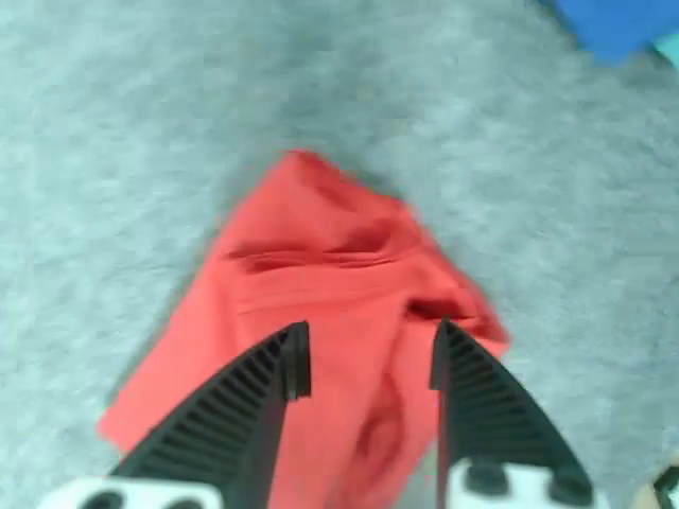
1. I want to know how far pixel (253, 128) is from the camera. Report lengths in m. No need to be exact.
0.22 meters
2. From the camera's point of view, is pixel (64, 408) more than 0.12 meters away? (yes/no)
yes
3. Work out how far pixel (40, 109) is from the camera's viewpoint. Report lengths in m. No need to be exact.
0.22 meters
4. Between pixel (636, 457) and pixel (261, 351), what's the distance (m)? No need to be exact.
0.21 meters
5. Looking at this photo, is pixel (261, 351) farther from the camera than pixel (624, 127)? (yes/no)
no
6. Now find how far pixel (40, 109) is from pixel (253, 128). Report lengths in m. No need to be exact.
0.10 meters
